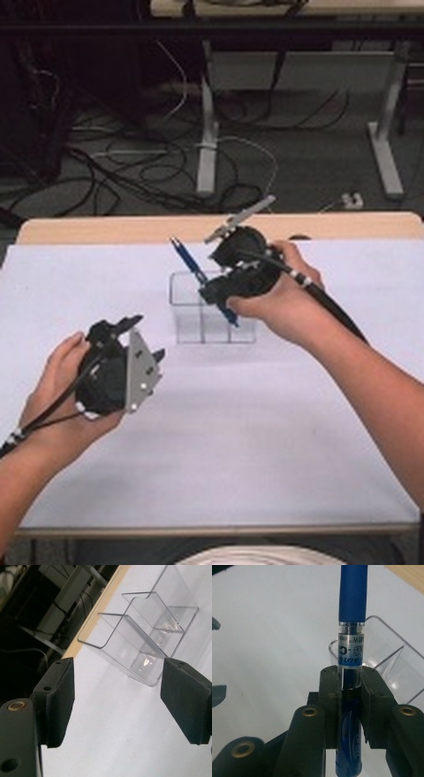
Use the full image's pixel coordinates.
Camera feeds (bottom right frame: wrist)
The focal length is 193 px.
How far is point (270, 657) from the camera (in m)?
0.29
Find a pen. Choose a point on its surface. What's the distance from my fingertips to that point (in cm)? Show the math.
Where the fingertips would meet: at (346, 681), depth ≈ 11.2 cm
Pen: at (351, 618), depth ≈ 8.8 cm
Ahead = object depth - fingertip depth = 8.8 - 11.2 = -2.4 cm
Right of the fingertips ≈ 0.1 cm
Down from the fingertips ≈ -3.1 cm
Distance = √(ahead² + right² + down²) = √((-2.4)² + 0.1² + (-3.1)²) = 3.9 cm
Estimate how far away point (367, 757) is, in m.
0.23
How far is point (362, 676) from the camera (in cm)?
9.6
